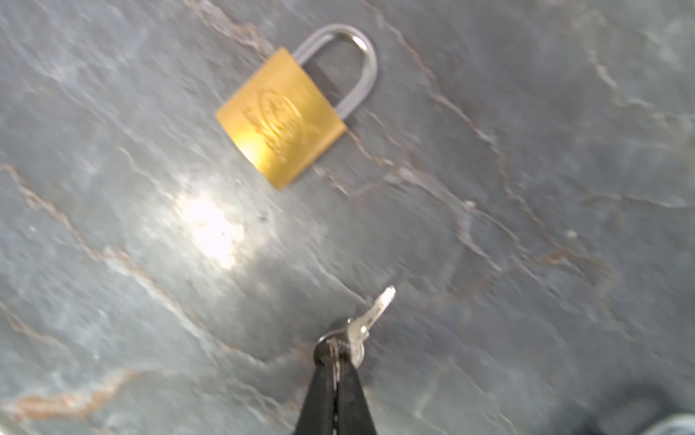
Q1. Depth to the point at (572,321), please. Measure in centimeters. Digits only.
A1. 10.8

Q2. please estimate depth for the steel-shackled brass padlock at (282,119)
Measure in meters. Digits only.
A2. 0.079

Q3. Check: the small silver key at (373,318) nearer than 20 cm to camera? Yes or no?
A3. yes

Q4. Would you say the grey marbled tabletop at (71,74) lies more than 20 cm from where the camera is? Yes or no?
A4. no

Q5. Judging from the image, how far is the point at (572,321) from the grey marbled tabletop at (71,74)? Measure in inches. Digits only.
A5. 6.5

